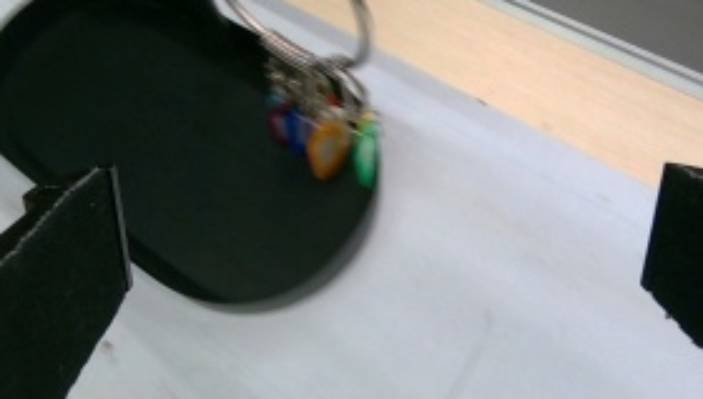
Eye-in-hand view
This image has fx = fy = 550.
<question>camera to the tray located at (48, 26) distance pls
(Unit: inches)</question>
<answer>Close to 15.2 inches.</answer>
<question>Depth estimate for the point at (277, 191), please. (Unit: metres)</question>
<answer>0.324 metres.</answer>
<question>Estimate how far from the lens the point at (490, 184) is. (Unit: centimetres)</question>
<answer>That's 31.9 centimetres.</answer>
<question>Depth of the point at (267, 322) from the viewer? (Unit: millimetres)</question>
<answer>Close to 302 millimetres.</answer>
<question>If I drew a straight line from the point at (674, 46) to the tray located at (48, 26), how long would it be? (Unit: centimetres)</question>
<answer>About 115.4 centimetres, straight-line.</answer>
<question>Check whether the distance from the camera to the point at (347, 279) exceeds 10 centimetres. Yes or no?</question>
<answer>Yes.</answer>
